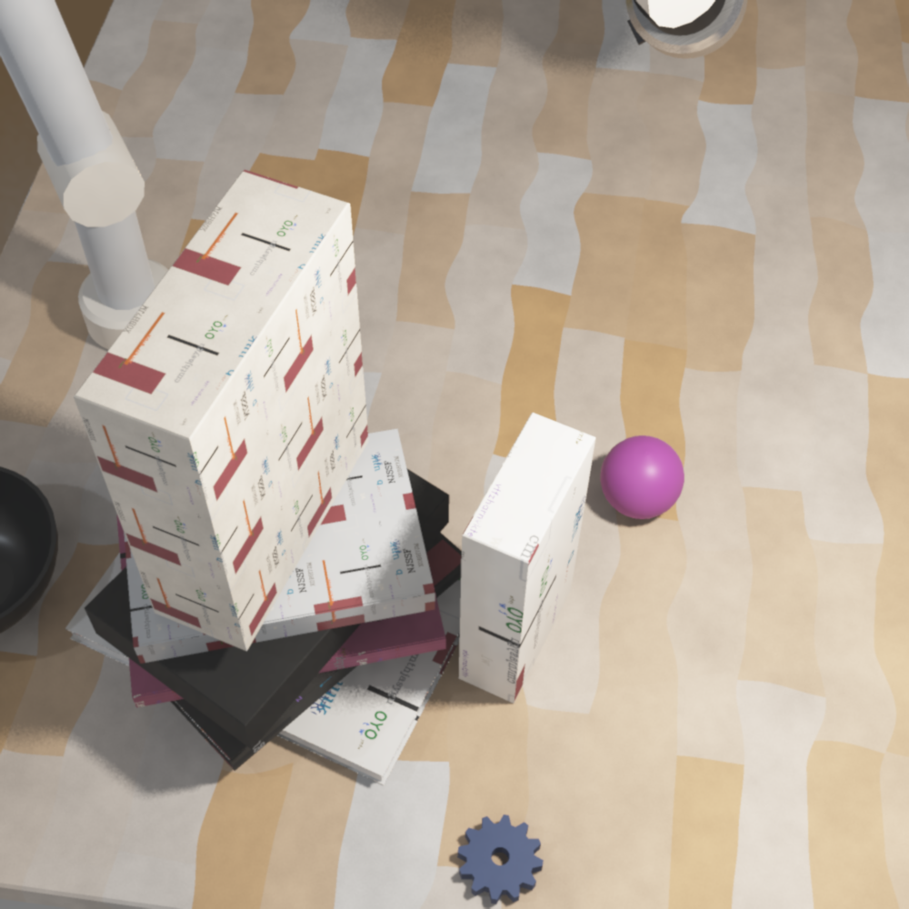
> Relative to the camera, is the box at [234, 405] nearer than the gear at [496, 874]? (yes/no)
yes
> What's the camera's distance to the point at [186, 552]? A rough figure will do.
about 683 millimeters
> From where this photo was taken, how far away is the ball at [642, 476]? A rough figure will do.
about 886 millimeters
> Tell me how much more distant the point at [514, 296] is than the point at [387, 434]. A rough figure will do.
about 201 millimeters
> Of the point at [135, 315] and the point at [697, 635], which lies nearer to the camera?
the point at [135, 315]
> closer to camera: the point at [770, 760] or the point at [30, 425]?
the point at [770, 760]
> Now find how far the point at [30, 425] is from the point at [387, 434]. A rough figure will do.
about 294 millimeters
